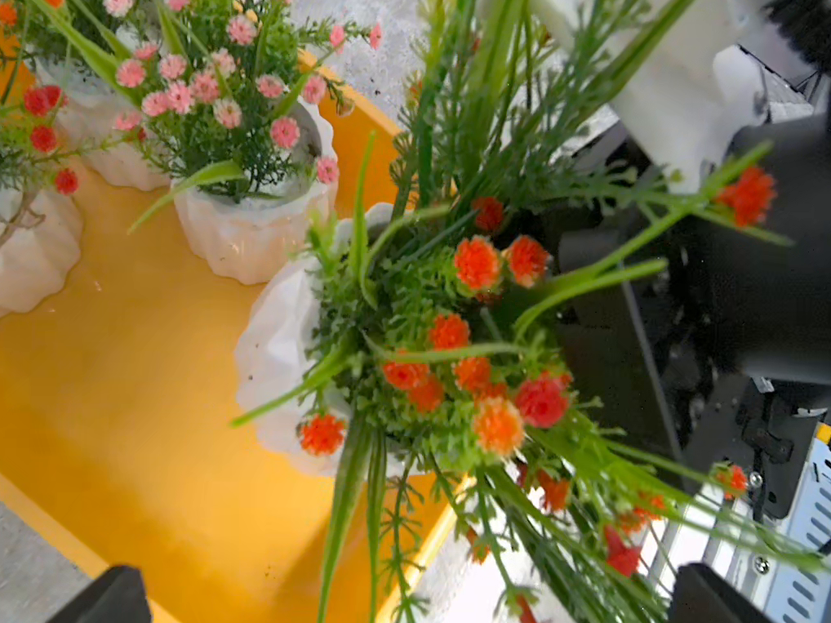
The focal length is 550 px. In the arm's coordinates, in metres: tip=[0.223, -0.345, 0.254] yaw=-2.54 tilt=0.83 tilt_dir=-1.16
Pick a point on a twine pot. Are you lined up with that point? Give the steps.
Twine pot: at (0, 257)
Spot straight below the gripper: (327, 516)
Error right in the image: about -0.165 m
Error up in the image: about 0.112 m
Image right, in the arm's axes = (cos(yaw), sin(yaw)) = (cos(-2.54), sin(-2.54)) = (-0.824, -0.566)
Image up, in the arm's axes = (-sin(yaw), cos(yaw)) = (0.566, -0.824)
Move = error right * image right + error up * image up = -0.165 * (-0.824, -0.566) + 0.112 * (0.566, -0.824) = (0.199, 0.001) m
Goal = tip + move = (0.223, -0.345) + (0.199, 0.001) = (0.422, -0.344) m
Length of the move = sqrt(0.199^2 + 0.001^2) = 0.199 m
Lined up (within 0.02 m)? 0.199 >= 0.02, so no
